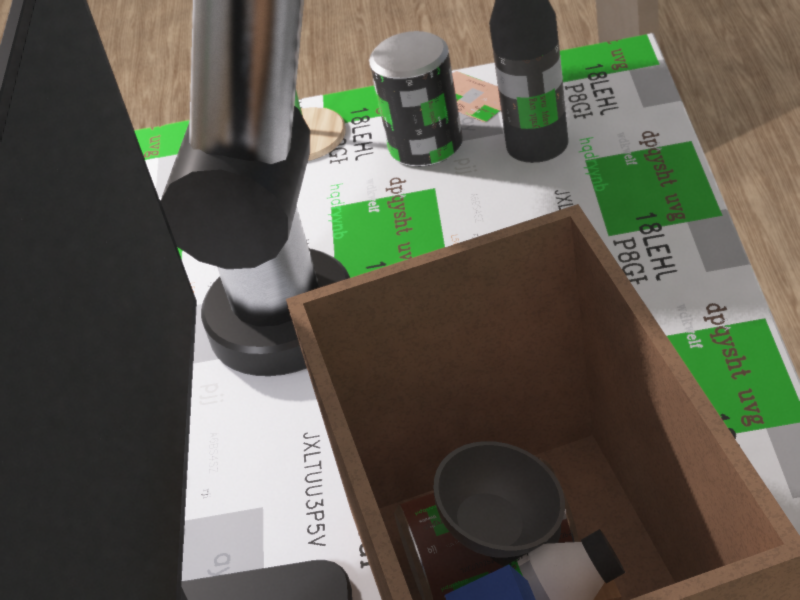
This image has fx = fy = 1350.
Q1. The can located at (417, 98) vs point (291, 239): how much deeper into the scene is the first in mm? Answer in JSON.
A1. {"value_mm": 164}

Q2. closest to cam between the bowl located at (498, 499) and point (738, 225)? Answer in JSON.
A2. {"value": "bowl located at (498, 499)"}

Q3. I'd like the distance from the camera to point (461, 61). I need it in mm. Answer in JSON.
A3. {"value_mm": 2669}

